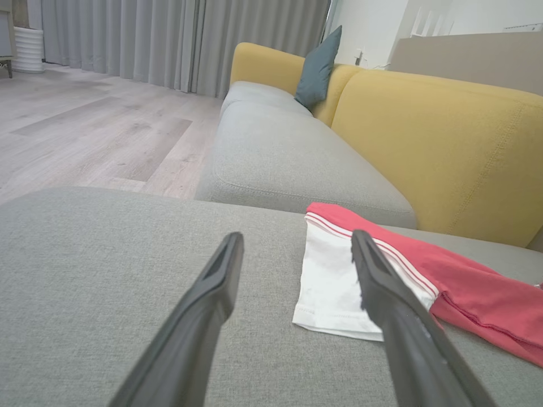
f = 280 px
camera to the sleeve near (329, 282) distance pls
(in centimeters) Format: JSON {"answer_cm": 27.4}
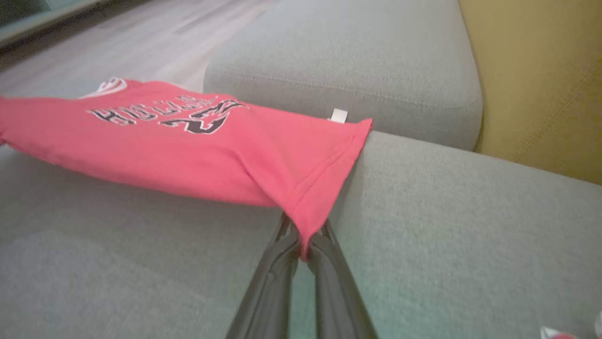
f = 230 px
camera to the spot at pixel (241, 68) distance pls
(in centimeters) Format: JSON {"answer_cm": 47.0}
